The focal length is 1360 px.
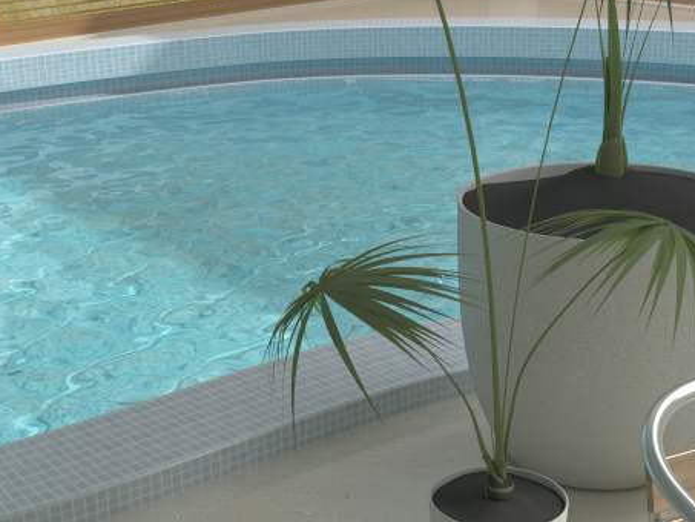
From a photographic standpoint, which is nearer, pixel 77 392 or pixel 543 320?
pixel 543 320

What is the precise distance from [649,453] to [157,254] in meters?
4.10

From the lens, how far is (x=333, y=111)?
8.33 m

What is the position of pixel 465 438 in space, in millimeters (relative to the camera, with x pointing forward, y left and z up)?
(3455, -294, -446)

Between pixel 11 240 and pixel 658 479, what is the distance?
15.1 ft

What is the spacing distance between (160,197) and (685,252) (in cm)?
455

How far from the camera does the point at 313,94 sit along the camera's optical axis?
8.82 metres

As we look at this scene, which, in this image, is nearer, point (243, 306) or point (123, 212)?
point (243, 306)

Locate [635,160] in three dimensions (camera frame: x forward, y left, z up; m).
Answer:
(7.05, -1.44, 0.50)

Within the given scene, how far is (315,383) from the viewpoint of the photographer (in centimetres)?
359

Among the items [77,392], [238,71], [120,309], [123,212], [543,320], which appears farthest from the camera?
[238,71]

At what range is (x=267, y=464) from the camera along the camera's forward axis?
3.32m

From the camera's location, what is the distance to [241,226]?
6096 mm

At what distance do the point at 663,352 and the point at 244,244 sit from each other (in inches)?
122

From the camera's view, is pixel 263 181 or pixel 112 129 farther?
pixel 112 129

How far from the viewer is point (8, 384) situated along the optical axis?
443 centimetres

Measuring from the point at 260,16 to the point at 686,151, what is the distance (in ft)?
13.7

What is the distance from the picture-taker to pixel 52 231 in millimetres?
6081

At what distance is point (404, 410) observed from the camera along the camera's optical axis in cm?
360

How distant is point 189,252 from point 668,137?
9.87ft

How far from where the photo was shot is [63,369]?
14.9ft

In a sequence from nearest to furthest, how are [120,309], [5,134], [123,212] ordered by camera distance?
[120,309] < [123,212] < [5,134]

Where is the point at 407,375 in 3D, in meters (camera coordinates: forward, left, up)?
(3.63, -0.16, -0.30)
